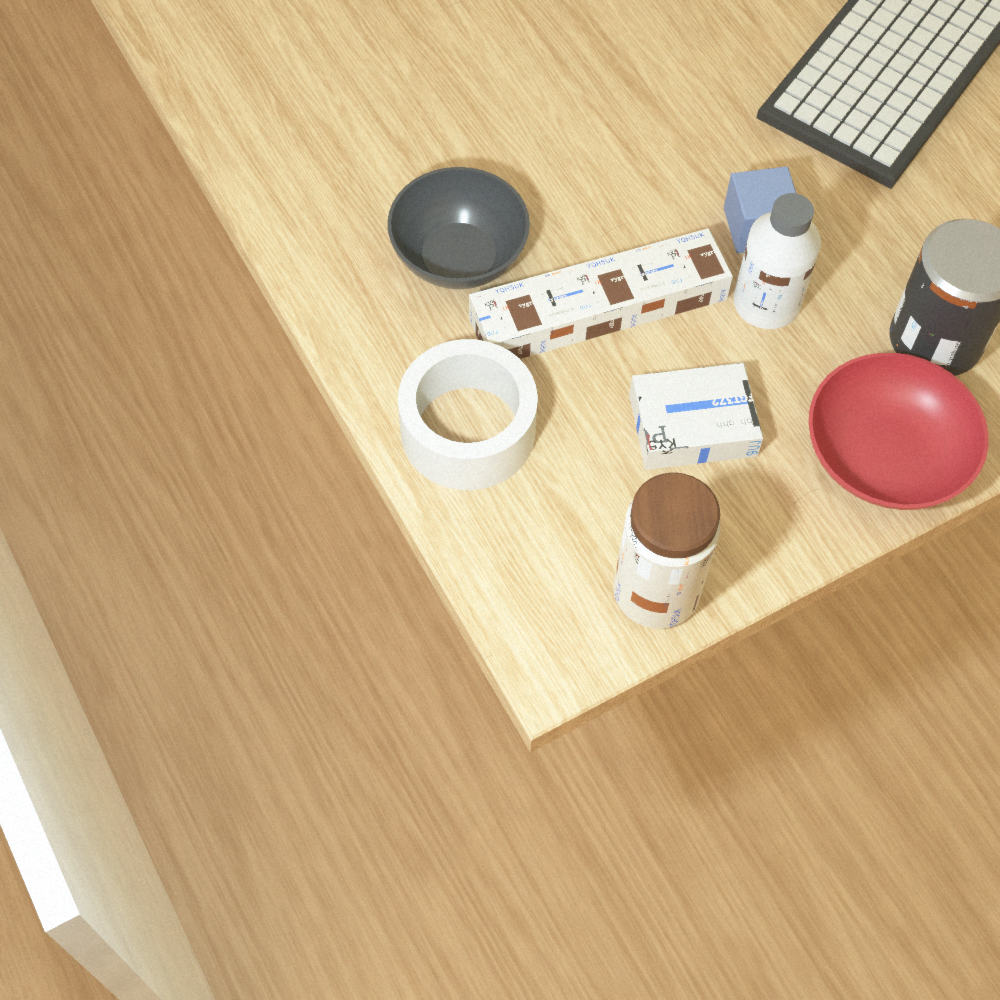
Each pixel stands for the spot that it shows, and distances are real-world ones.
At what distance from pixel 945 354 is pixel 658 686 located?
0.764m

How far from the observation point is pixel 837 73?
1.343 metres

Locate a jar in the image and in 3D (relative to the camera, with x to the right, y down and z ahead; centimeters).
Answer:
[666, 550], at (10.7, 3.2, 101.1)

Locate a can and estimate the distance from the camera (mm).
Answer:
(951, 296), 1131 mm

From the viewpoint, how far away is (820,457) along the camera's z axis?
1.148 meters

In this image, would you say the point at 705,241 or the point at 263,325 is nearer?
the point at 705,241

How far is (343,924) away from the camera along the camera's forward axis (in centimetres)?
172.8

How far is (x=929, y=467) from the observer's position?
1181mm

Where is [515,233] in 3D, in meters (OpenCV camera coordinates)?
(0.012, -0.212, 1.254)

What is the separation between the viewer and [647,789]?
1804 mm

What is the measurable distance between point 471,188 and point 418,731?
2.526ft

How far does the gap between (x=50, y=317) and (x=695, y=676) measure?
3.177ft

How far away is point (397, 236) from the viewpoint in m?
1.243

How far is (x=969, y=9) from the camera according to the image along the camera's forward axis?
1379mm

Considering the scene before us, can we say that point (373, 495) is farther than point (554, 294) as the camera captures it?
Yes

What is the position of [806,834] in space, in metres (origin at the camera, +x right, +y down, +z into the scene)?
(0.346, 0.378, 1.782)

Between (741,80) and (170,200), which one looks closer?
(741,80)

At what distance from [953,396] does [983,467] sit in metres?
0.058

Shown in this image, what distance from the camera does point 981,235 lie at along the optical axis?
1150 millimetres
